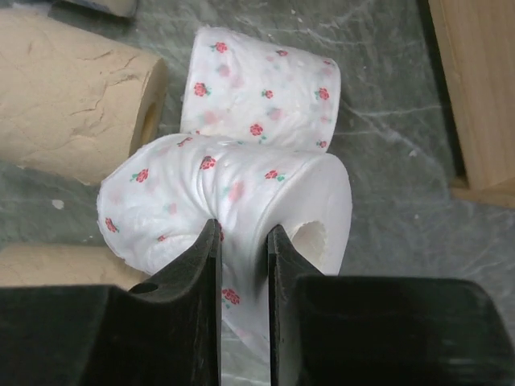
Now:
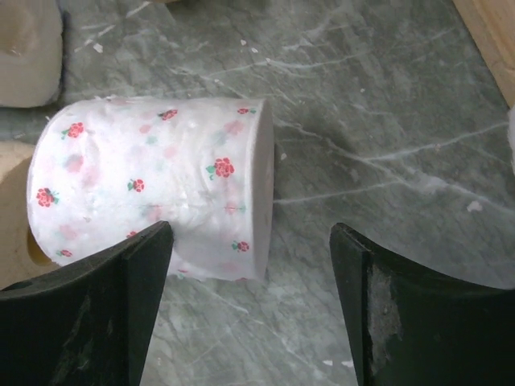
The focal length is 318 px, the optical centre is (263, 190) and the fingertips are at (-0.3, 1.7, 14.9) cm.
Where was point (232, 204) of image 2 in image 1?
[325, 116]
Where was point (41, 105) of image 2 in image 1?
[125, 17]
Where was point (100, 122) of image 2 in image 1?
[237, 46]
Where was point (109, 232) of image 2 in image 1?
[240, 122]
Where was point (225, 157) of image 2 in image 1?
[324, 88]
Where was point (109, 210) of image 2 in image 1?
[246, 106]
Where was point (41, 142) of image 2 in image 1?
[194, 50]
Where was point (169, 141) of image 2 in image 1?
[288, 70]
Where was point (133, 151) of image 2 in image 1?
[265, 72]
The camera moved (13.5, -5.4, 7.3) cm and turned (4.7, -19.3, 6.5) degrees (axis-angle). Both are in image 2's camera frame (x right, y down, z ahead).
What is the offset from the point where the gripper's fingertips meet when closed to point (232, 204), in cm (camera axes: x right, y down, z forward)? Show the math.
Same point in image 1: (325, 116)
Lens distortion: small
Corrected for the turn = (325, 116) rotated by (-4.7, 19.3, -6.5) degrees = (438, 122)
Disparity in x = 438 - 232 = 206 px
Pixels from centre = 438 - 263 = 175 px
Depth = (focal length * move right - pixels from centre * move ahead) / disparity = (318 * 13.5 - 175 * 7.3) / 206 = (4293 - 1277.5) / 206 = 3015.5 / 206 = 14.6 cm
Right of the camera = (x - centre x) * depth / focal length = (232 - 263) * 14.6 / 318 = -1.4 cm
Down from the camera = (y - centre y) * depth / focal length = (204 - 190) * 14.6 / 318 = 0.6 cm
Offset = (right, down, depth) - fingertips = (-1.4, 0.6, 14.6) - (-0.3, 1.7, 14.9) = (-1.1, -1.1, -0.3) cm
If I closed now, would that point be between the fingertips? maybe
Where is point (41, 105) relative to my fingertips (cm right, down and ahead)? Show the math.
Same point in image 1: (125, 17)
Lens distortion: small
Corrected for the turn = (125, 17) rotated by (-4.7, 19.3, -6.5) degrees = (228, 71)
Disparity in x = 228 - 41 = 187 px
Pixels from centre = 228 - 263 = -35 px
Depth = (focal length * move right - pixels from centre * move ahead) / disparity = (318 * 13.5 - (-35) * 7.3) / 187 = (4293 - (-255.5)) / 187 = 4548.5 / 187 = 24.3 cm
Right of the camera: about -17.3 cm
Down from the camera: about -6.6 cm
Offset = (right, down, depth) - fingertips = (-17.3, -6.6, 24.3) - (-0.3, 1.7, 14.9) = (-17.0, -8.3, 9.4) cm
If I closed now, would that point be between the fingertips? no
